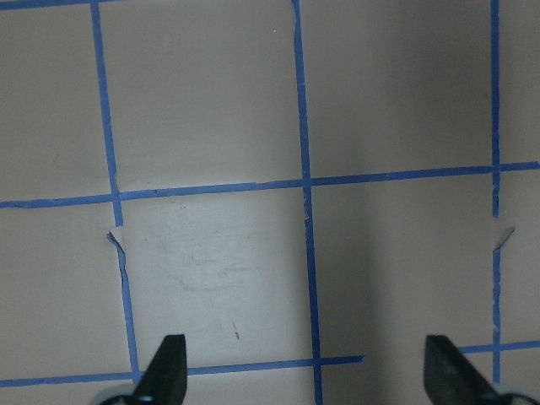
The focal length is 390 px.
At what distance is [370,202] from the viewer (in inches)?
19.68

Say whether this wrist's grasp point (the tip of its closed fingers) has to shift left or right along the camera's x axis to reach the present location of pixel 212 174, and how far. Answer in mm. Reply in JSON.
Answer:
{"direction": "left", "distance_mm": 90}

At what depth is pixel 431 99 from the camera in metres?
0.49

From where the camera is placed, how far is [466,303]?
51.7cm

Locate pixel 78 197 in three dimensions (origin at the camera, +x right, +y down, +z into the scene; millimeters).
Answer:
(-248, -5, 494)

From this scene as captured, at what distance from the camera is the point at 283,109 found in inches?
19.09

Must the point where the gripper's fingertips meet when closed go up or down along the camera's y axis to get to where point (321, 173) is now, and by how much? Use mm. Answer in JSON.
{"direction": "up", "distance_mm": 95}

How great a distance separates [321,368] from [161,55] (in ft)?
1.49

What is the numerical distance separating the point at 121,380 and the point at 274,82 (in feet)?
1.45

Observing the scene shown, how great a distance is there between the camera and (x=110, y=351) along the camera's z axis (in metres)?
0.52

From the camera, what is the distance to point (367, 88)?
48.3 cm

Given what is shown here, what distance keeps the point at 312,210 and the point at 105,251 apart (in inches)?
10.68

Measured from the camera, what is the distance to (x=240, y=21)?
0.47 metres

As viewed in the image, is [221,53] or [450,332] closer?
[221,53]

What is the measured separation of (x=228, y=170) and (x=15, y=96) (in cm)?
27.6

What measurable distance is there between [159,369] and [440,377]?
0.09 m

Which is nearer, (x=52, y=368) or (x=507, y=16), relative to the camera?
(x=507, y=16)

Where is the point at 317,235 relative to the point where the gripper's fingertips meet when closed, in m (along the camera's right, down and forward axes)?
(0.045, -0.015, 0.343)

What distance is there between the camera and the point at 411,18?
1.557ft

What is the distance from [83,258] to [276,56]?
355 millimetres

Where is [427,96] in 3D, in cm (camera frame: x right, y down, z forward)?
(19.1, -13.1, 48.5)

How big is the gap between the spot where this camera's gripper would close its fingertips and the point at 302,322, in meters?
0.37

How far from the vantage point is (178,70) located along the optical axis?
0.48 m

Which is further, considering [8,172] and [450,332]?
[450,332]

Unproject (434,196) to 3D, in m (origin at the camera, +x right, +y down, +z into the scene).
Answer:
(0.205, -0.007, 0.500)
